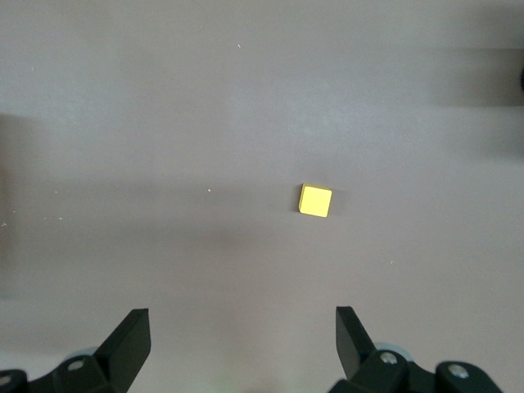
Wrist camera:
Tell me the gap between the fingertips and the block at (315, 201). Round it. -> 0.43 m
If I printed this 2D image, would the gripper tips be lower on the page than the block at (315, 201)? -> yes
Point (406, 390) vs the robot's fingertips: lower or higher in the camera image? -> lower
